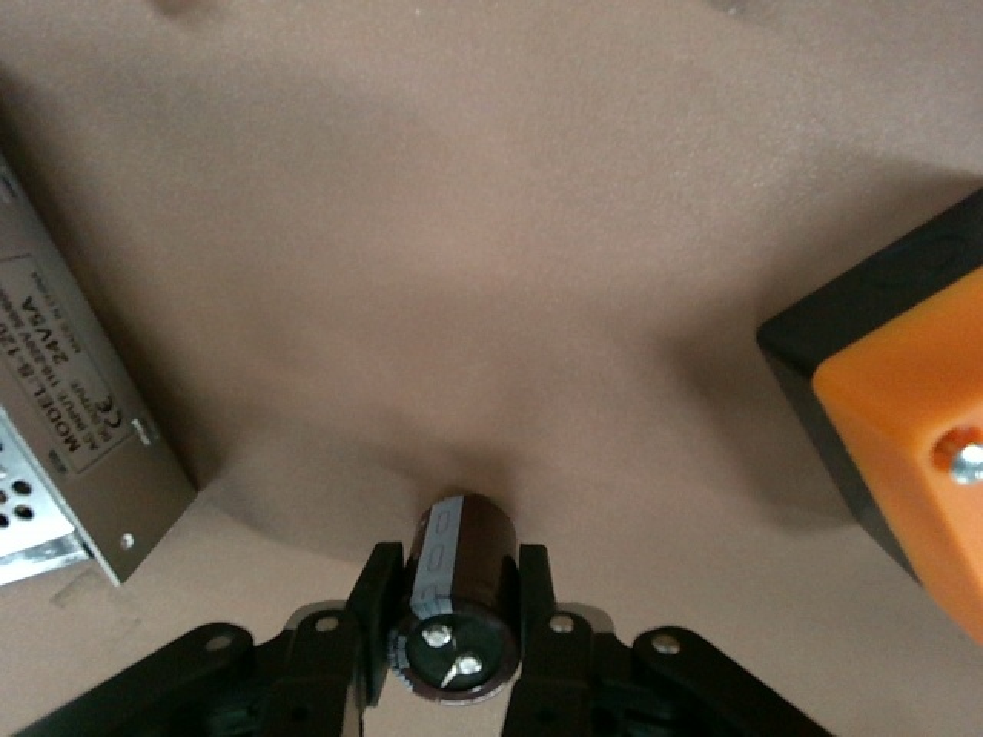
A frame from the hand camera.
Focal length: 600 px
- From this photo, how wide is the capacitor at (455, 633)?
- 26 mm.
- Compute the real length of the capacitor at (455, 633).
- 50 mm.
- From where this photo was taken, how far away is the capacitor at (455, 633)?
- 128 mm.
